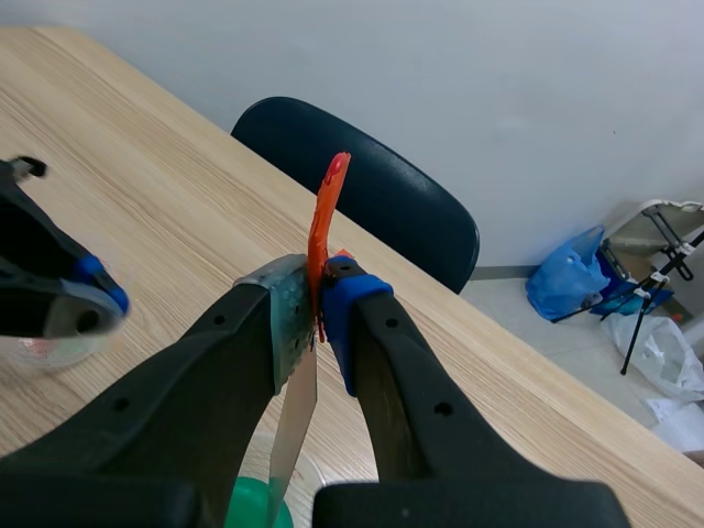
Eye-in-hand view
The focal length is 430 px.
Question: What is the distance between the camera and the spot at (339, 440)?
Options: 631mm | 379mm
Answer: 379mm

Question: If you stretched a string from the spot at (485, 309) straight to the spot at (488, 102), how long would it be?
Options: 2282mm | 1443mm | 912mm
Answer: 912mm

Question: Between the spot at (356, 215) and the spot at (485, 309), what's closest to the camera?
Options: the spot at (485, 309) | the spot at (356, 215)
Answer: the spot at (356, 215)

Question: Please report the distance between the lens and the spot at (488, 102).
Options: 1146mm | 2095mm
Answer: 1146mm

Question: How far does the spot at (255, 110) lie from the point of view of this shot?
Options: 1008mm | 444mm | 1519mm | 669mm
Answer: 669mm

Question: What's the depth of the spot at (190, 178) in this frame?
Options: 563mm | 1023mm | 1861mm
Answer: 563mm

